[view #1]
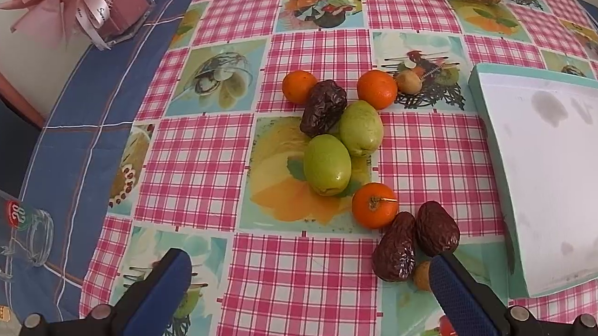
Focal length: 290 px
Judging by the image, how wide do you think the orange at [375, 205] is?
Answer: 0.036m
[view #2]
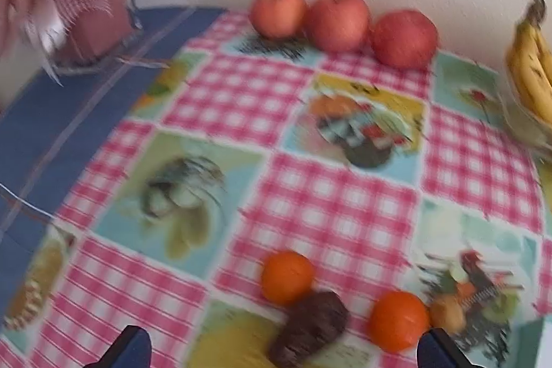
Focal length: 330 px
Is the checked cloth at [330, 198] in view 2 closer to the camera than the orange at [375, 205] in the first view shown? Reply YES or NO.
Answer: NO
